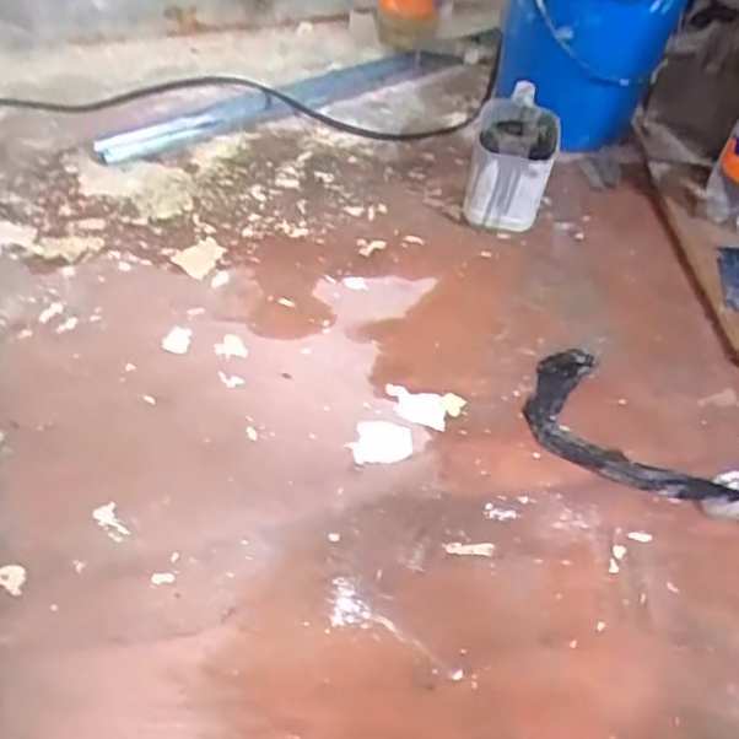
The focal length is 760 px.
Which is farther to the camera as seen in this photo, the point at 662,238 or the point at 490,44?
the point at 490,44

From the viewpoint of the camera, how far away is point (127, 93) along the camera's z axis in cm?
122.2

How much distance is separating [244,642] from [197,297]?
427mm

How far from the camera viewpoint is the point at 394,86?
4.261 feet

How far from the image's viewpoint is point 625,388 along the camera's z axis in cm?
86.6

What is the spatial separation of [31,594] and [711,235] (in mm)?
958

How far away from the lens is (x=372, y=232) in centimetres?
101.1

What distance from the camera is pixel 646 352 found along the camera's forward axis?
906 millimetres

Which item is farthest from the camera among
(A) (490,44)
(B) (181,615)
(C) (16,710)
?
(A) (490,44)

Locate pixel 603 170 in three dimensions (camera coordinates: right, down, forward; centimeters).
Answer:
(36.0, -30.7, 117.1)

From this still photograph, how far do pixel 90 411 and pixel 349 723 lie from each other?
0.40 meters

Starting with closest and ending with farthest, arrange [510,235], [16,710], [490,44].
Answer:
[16,710] → [510,235] → [490,44]

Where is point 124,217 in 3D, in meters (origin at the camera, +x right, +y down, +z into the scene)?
(-0.321, -0.199, 0.996)

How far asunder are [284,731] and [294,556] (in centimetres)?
14.9

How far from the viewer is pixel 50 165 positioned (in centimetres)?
105.9

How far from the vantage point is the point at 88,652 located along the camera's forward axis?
61.1 centimetres

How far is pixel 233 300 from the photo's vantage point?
0.91 meters

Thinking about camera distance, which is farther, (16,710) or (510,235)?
(510,235)

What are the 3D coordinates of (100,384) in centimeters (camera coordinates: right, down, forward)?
(-28.3, 1.6, 80.0)

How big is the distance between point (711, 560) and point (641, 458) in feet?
0.40

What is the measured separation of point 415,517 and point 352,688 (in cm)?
16.8

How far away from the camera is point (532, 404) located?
0.84 metres
